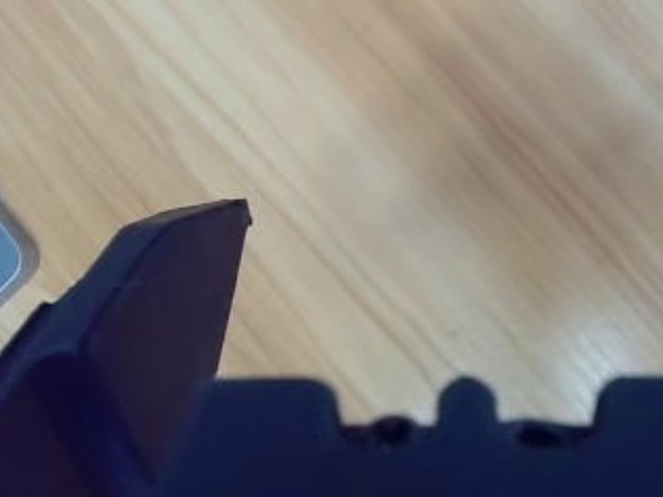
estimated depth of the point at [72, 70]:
28.5 cm
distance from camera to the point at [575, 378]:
22.4 cm
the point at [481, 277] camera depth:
23.5 cm
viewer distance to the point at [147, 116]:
27.5 cm
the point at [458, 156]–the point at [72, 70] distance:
16.6 cm
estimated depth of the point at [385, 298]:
24.6 cm
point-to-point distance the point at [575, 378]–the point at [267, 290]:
12.6 cm
